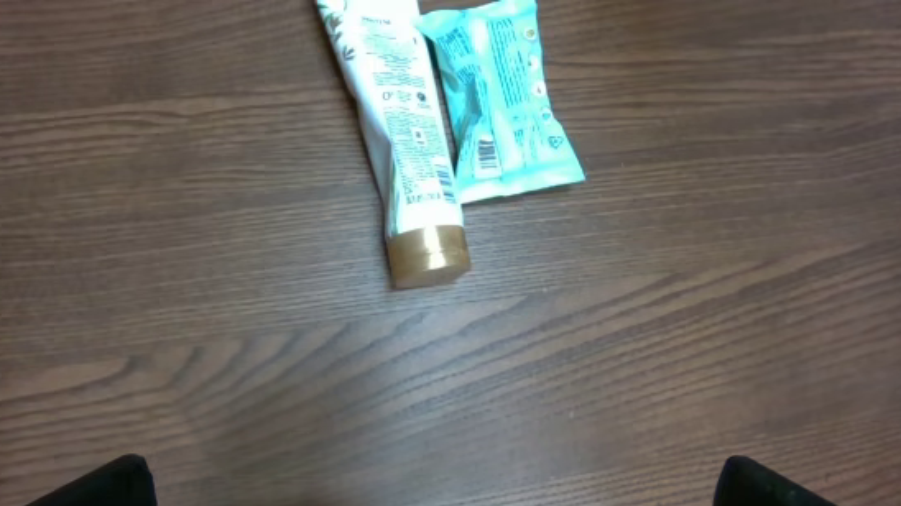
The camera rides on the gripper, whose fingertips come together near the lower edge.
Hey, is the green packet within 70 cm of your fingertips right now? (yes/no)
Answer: yes
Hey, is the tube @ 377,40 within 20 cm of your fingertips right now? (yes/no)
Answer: no
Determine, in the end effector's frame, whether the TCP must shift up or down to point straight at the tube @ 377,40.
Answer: up
